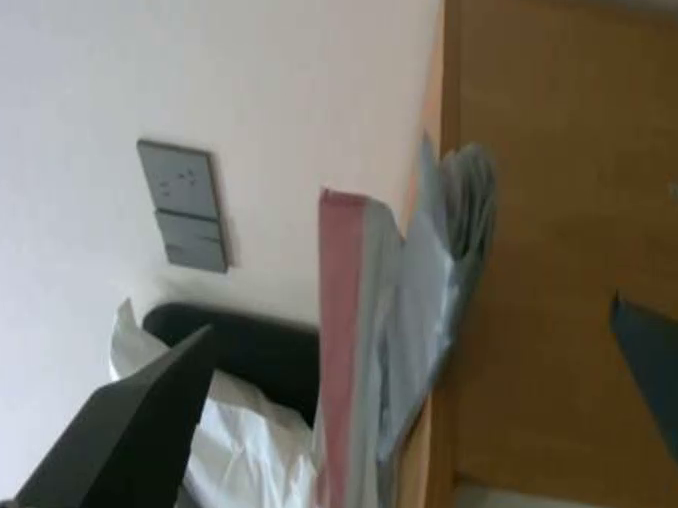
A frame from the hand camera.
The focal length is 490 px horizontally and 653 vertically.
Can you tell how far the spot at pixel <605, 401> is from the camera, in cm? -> 23.2 centimeters
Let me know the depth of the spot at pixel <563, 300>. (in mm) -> 259 millimeters
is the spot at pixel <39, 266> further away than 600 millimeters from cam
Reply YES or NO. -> YES
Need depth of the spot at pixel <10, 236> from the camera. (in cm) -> 77.8 centimeters
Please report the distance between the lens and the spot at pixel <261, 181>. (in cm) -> 62.4 centimeters
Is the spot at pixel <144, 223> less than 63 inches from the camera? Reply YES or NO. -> YES
